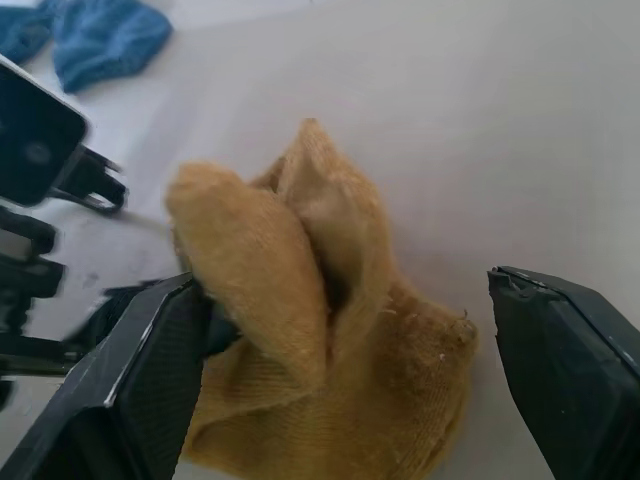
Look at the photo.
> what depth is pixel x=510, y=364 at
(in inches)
Approximately 3.3 in.
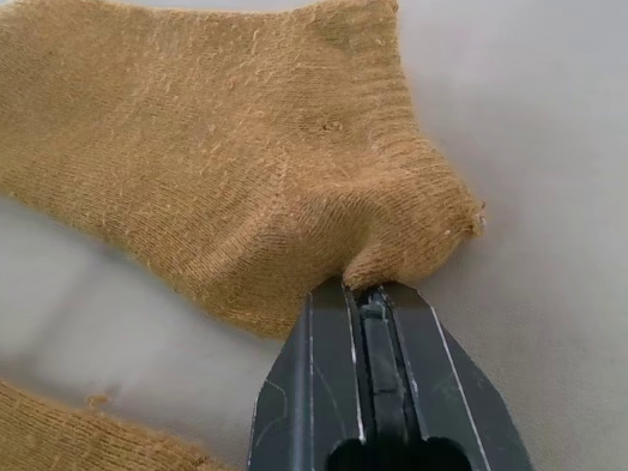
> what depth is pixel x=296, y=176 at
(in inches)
Approximately 3.9 in.
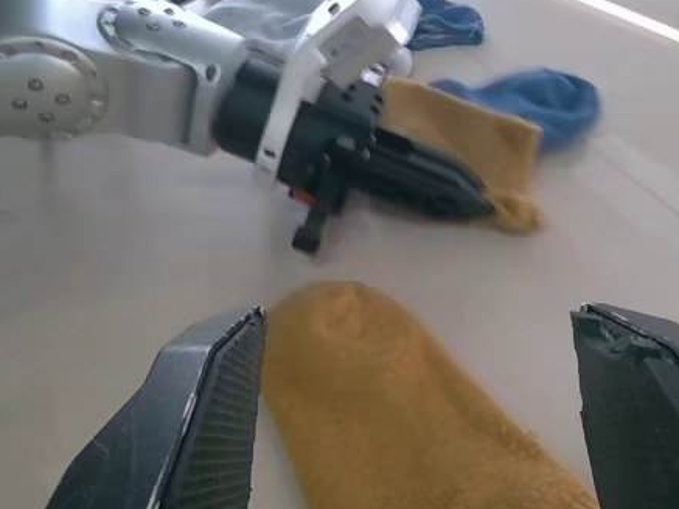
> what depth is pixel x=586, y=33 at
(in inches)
Approximately 20.2 in.
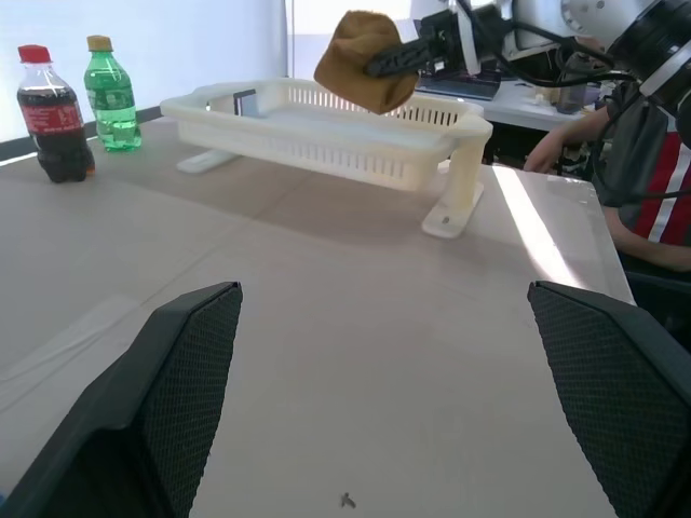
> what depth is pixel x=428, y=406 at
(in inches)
Approximately 10.1 in.
